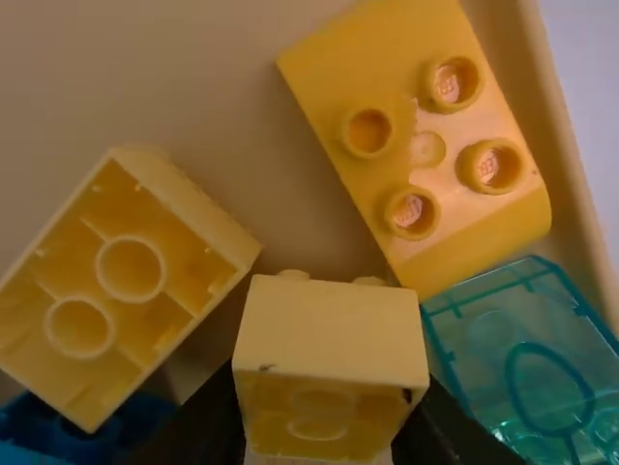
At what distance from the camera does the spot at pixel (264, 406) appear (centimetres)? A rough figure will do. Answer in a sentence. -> The spot at pixel (264, 406) has a depth from the camera of 7 centimetres.
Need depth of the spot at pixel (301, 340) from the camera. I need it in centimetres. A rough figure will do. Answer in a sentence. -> The distance between the lens and the spot at pixel (301, 340) is 7 centimetres.
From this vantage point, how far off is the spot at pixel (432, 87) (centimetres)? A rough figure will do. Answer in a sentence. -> The estimated depth of the spot at pixel (432, 87) from the camera is 6 centimetres.
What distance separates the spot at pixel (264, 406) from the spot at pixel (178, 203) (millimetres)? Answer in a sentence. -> The 3D distance between the spot at pixel (264, 406) and the spot at pixel (178, 203) comes to 42 millimetres.
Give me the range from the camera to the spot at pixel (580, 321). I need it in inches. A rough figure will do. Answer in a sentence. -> The spot at pixel (580, 321) lies at roughly 3 inches from the camera.
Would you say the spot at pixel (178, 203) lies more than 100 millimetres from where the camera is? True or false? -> false
